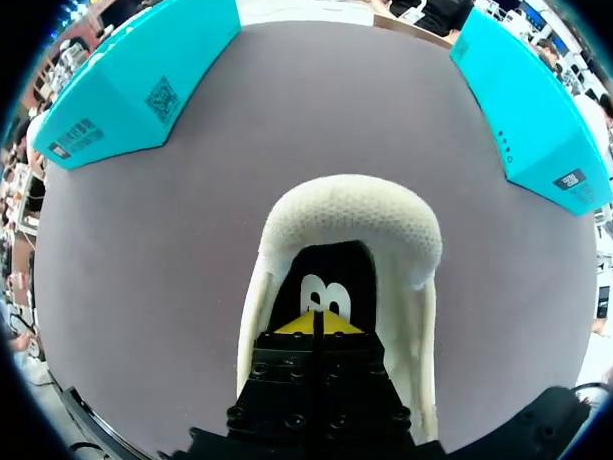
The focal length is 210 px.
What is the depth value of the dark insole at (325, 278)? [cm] 10.7 cm.
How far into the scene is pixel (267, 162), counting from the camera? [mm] 174 mm.
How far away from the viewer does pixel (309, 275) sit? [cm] 10.6 cm.
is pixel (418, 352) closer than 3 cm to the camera Nope.
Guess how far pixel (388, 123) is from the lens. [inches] 7.2 in.
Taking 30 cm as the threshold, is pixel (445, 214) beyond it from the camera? Nope.
